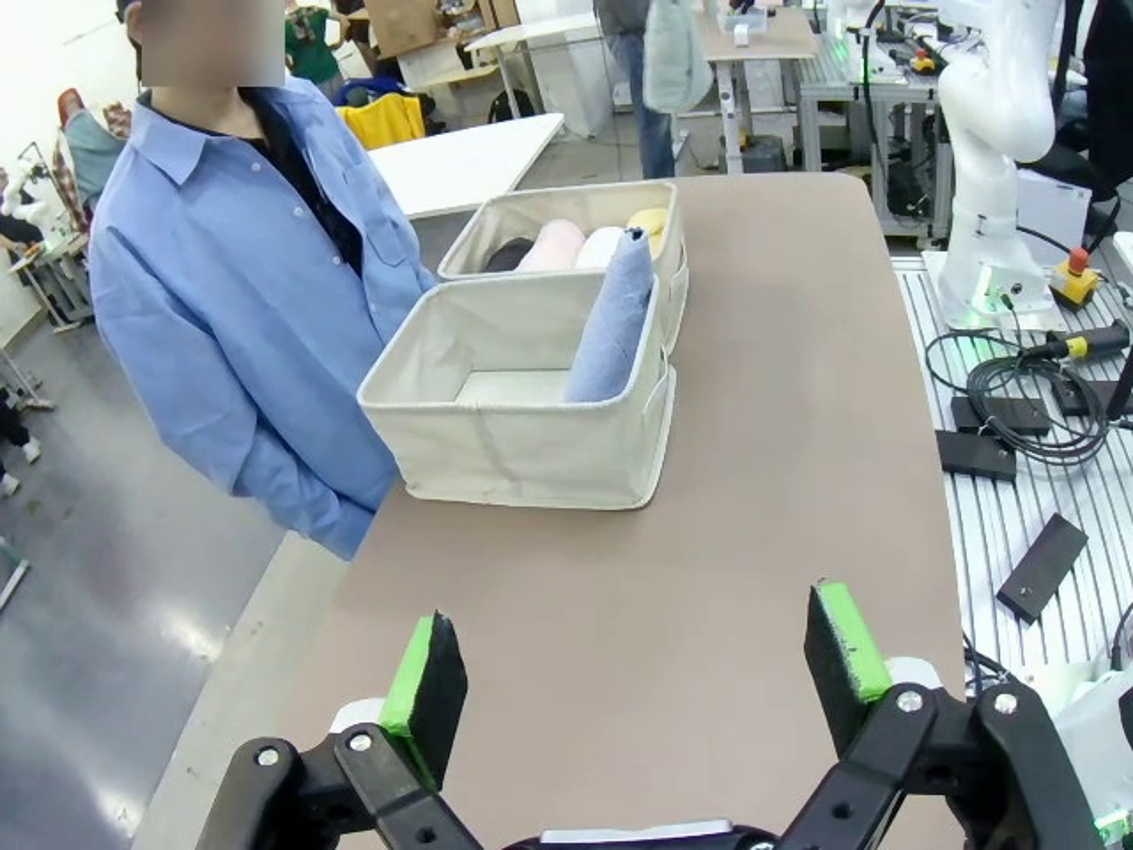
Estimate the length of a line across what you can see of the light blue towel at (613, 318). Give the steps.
True size ≈ 5.3 cm
Endpoints: (592, 312), (641, 327)
Size in pixels = √((641 − 592)² + (327 − 312)²) = 51 px
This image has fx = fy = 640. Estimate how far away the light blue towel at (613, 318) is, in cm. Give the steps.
Distance from the camera = focal length × true size ÷ size in pixels = 640 × 5.3 ÷ 51 = 66.5 cm
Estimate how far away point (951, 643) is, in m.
0.45
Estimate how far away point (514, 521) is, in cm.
64.9
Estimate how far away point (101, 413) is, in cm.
297.9
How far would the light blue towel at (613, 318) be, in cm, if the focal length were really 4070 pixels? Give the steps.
Distance from the camera = focal length × true size ÷ size in pixels = 4070 × 5.3 ÷ 51 = 423.0 cm
